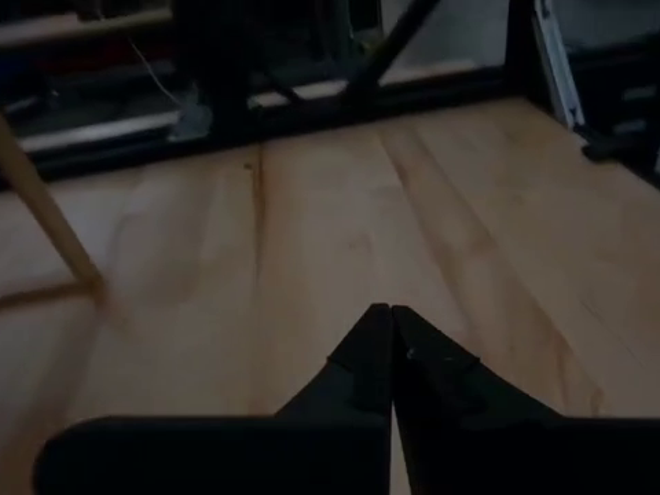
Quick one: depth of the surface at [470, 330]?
approximately 10.6 inches
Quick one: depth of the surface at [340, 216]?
approximately 15.7 inches
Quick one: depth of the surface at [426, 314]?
approximately 11.3 inches
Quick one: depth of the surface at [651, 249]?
approximately 11.7 inches
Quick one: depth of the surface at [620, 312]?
approximately 10.2 inches
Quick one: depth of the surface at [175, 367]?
approximately 11.4 inches
